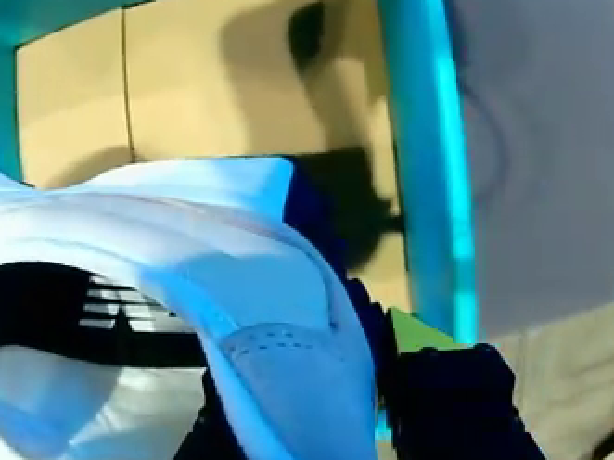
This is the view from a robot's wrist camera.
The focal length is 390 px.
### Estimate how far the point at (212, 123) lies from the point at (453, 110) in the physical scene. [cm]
I get 20.0 cm.

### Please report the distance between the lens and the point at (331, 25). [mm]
Somewhere near 264 mm.

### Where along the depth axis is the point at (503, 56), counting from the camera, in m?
The point at (503, 56) sits about 0.257 m away.

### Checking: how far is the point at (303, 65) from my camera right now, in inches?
10.7 in from the camera.

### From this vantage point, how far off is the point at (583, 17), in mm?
Looks like 239 mm.

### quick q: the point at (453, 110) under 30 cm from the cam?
Yes.

